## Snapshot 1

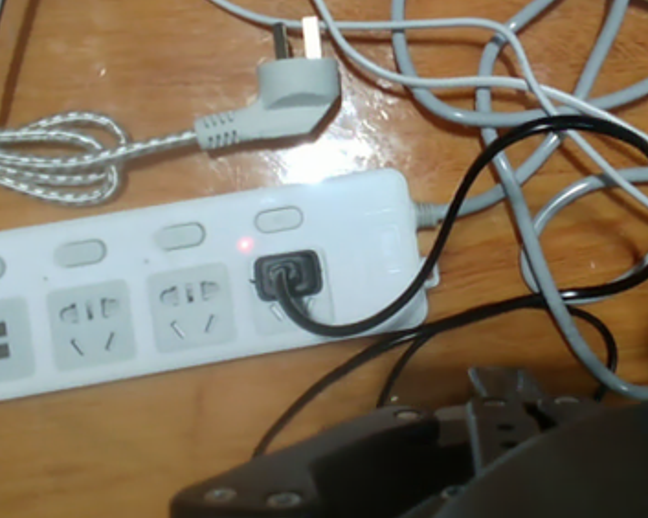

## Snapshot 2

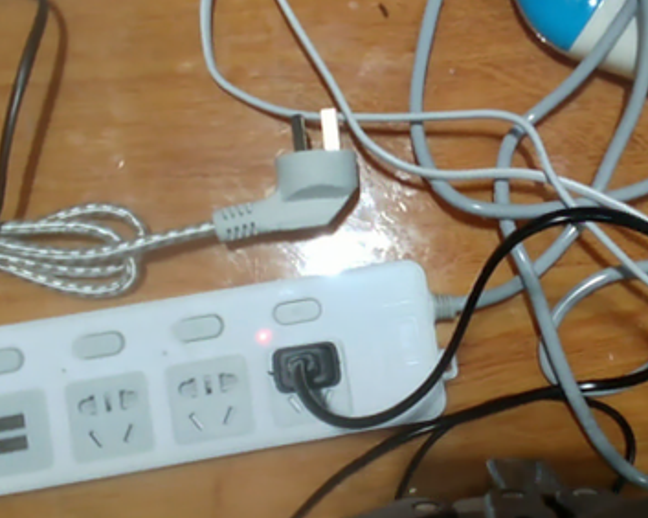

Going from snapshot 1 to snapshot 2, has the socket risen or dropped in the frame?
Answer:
dropped
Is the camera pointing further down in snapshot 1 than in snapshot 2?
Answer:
yes
